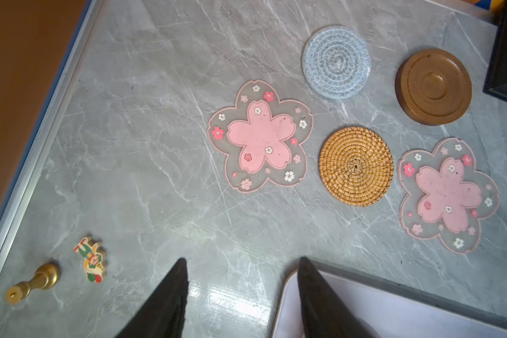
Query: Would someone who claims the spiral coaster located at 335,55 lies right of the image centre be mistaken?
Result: no
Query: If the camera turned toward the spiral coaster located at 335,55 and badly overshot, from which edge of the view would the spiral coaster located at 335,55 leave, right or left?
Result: left
